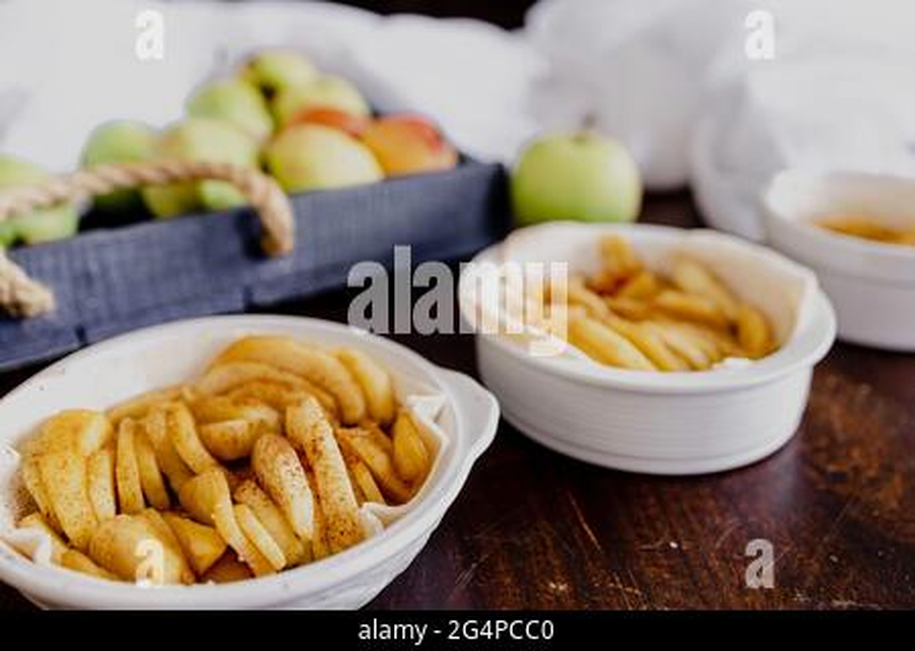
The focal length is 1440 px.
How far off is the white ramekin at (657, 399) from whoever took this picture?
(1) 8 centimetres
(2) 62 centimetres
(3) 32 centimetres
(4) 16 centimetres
2
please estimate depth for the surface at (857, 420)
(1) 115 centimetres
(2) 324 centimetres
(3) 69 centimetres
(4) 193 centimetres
3
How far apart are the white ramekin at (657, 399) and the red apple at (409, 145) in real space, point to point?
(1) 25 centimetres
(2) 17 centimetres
1
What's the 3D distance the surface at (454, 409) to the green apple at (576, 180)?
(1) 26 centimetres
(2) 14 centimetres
1
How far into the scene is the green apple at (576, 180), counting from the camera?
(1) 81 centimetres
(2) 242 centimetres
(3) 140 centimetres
1
